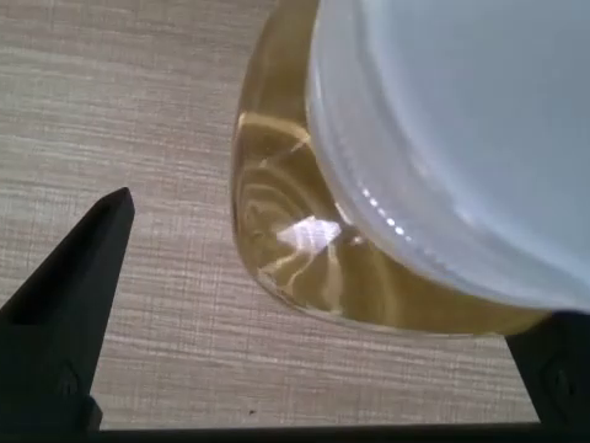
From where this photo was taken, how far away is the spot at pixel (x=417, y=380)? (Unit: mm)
212
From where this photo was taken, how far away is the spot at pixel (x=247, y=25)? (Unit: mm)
216
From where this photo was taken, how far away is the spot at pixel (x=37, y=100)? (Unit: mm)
205
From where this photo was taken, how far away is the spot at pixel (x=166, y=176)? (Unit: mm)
207
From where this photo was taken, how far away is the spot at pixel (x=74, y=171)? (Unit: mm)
203
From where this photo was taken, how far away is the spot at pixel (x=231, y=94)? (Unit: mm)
213
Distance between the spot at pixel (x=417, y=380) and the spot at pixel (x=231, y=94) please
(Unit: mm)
179
